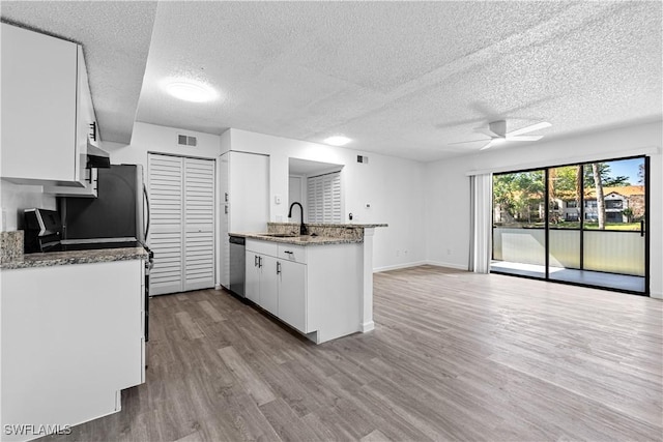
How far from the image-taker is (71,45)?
162 centimetres

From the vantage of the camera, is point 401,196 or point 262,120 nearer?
point 262,120

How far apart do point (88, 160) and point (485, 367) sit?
3.13 metres

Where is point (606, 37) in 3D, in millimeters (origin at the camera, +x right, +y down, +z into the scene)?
(1928, -1285, 2078)

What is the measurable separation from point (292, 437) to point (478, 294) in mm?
3555

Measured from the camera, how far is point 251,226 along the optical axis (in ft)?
14.4

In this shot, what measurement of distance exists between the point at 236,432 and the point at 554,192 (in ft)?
19.3

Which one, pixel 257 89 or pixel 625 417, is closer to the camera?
pixel 625 417

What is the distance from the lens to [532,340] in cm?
262

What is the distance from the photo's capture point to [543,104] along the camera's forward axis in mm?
3303

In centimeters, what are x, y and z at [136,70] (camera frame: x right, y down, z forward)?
(-133, -102, 202)

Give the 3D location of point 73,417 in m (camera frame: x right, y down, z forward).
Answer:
(-1.30, 0.99, 1.49)

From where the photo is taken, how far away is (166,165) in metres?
4.15

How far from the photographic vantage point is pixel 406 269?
623cm

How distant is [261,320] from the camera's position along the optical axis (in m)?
3.10

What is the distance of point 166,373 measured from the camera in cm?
204

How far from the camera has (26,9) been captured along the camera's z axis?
139 centimetres

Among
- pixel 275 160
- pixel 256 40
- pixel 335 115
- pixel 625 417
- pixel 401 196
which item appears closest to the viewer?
pixel 625 417

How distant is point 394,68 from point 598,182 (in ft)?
14.6

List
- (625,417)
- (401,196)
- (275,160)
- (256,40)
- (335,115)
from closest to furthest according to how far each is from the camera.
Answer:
(625,417)
(256,40)
(335,115)
(275,160)
(401,196)

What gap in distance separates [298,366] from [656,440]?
6.33ft

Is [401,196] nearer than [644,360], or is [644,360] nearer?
[644,360]

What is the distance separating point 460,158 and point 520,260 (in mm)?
2335
